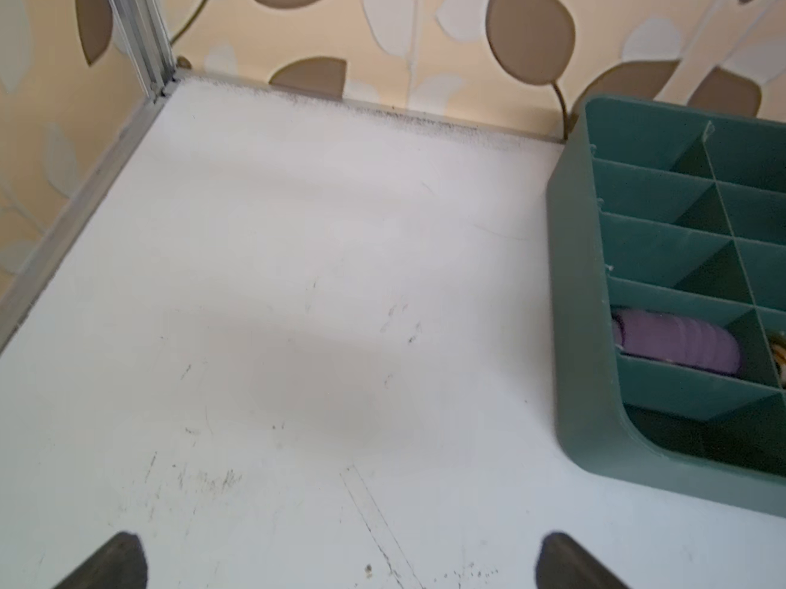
lateral delta fingertips to the dark green divided tray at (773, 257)
Roughly is fine. Answer in a sentence.
Answer: It comes to 14 in right.
Along the approach axis only, how far from the fingertips to the dark green divided tray? Roughly is fine. Tell me briefly.
Answer: About 10 in, forward only.
